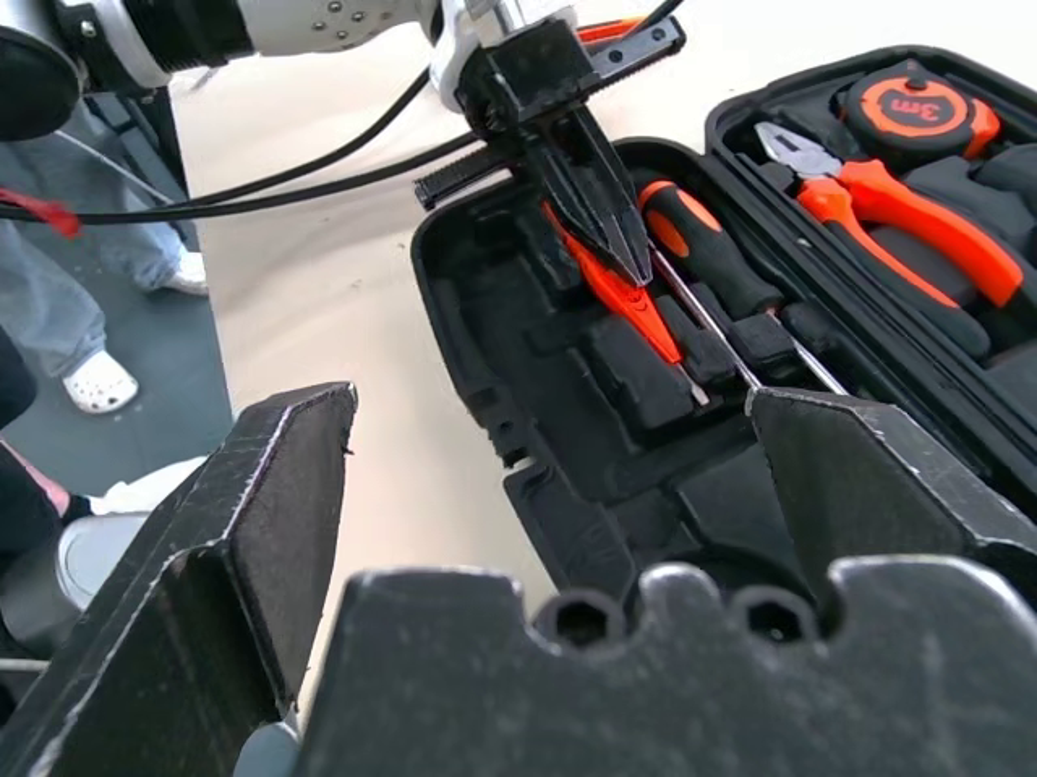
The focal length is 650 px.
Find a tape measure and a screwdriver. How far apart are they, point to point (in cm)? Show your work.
Tape measure: at (904, 114), depth ≈ 28.9 cm
Screwdriver: at (678, 219), depth ≈ 27.0 cm
Gap in the image plane ≈ 11.9 cm
Depth gap = 28.9 - 27.0 = 1.9 cm
Distance = √(gap in the image plane² + depth gap²) = √(11.9² + 1.9²) = 12.1 cm
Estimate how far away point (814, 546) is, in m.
0.09
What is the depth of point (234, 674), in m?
0.06
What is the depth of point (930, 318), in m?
0.23
